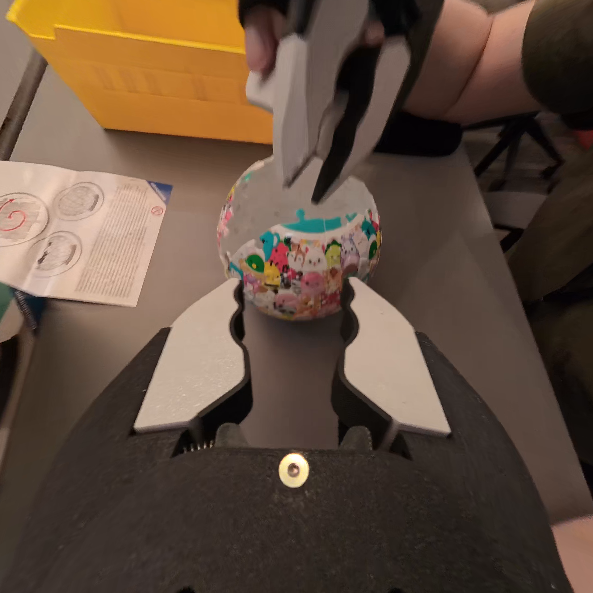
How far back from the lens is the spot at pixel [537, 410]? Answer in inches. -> 9.9 inches.
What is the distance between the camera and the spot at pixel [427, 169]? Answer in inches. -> 13.6 inches.
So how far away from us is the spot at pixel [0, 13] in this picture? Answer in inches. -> 13.9 inches.
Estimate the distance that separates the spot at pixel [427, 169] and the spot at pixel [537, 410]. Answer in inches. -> 12.3 inches.
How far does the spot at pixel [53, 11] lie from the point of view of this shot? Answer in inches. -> 9.5 inches.
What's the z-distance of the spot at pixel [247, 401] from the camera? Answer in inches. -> 2.9 inches.
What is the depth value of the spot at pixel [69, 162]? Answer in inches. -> 11.2 inches.
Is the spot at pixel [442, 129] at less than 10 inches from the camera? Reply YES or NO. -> NO.
